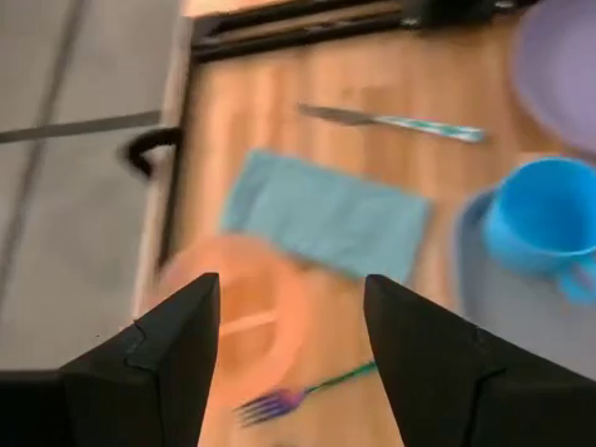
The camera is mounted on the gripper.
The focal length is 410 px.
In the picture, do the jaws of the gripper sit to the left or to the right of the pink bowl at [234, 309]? Right.
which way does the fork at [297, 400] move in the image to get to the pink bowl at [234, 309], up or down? Up.
